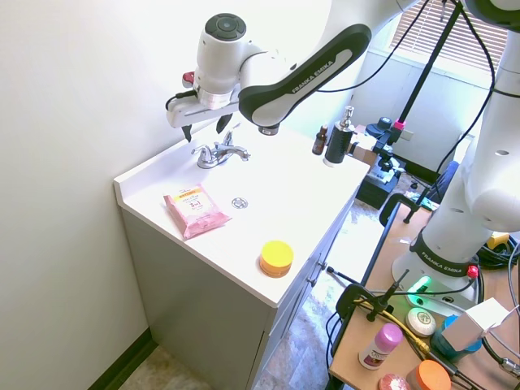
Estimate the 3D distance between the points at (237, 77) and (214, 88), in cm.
5.2
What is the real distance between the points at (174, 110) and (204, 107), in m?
0.07
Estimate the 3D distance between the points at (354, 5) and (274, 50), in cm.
17.4
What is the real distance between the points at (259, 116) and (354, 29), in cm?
20.7
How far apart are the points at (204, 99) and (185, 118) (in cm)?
7.3
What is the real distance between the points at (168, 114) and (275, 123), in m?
0.26
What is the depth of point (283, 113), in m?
0.59
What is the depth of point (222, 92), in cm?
65.2
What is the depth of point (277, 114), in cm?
59.2
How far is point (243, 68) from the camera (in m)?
0.62
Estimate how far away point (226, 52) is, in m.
0.56
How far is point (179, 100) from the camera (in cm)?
67.8
